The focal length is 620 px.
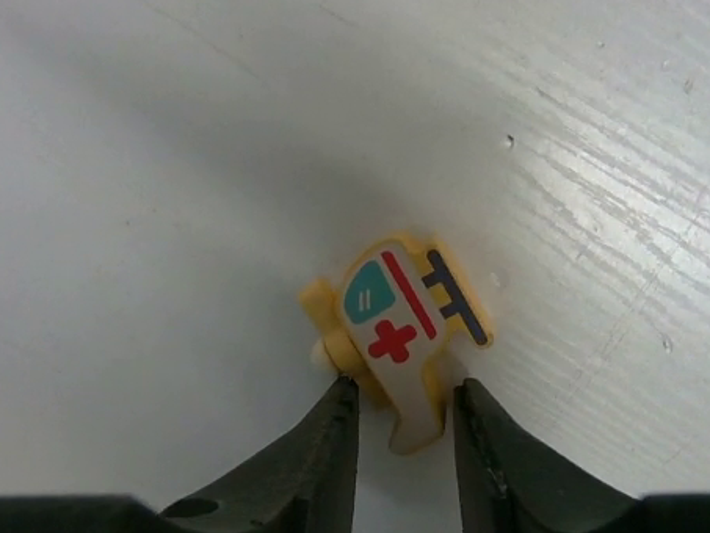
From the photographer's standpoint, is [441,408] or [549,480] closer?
[549,480]

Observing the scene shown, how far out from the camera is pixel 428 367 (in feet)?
0.453

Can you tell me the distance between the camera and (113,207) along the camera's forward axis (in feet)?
0.508

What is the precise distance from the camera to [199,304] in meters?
0.155

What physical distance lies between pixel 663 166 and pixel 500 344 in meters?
0.054

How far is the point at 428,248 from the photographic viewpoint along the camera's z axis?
5.25 inches

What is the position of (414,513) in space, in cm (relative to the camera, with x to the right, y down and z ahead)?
(1.5, 6.3, 15.4)

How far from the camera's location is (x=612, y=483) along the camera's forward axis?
0.144 meters

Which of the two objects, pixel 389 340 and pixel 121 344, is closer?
pixel 389 340

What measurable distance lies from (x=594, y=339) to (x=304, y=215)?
7.4 centimetres

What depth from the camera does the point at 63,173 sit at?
0.156 metres

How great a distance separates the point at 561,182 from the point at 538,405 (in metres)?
0.053

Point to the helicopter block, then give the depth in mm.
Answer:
(398, 326), 130 mm

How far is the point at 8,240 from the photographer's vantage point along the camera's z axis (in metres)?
0.161

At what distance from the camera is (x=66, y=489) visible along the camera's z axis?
0.169 m

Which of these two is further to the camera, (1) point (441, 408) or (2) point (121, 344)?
(2) point (121, 344)

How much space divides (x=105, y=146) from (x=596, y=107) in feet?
0.373

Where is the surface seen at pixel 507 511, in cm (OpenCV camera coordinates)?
(1.8, 2.9, 7.1)
